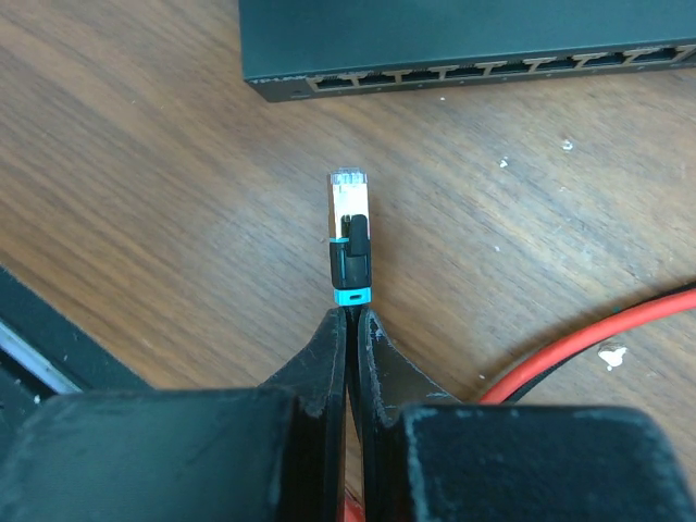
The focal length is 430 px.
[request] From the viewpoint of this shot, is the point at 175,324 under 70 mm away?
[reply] Nope.
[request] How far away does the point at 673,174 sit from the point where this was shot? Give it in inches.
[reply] Around 5.7 in.
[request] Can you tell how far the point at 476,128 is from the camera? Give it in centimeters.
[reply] Around 15.2 cm.
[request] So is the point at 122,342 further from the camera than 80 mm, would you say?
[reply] Yep.
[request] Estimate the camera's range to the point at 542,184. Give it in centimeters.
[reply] Around 15.1 cm.
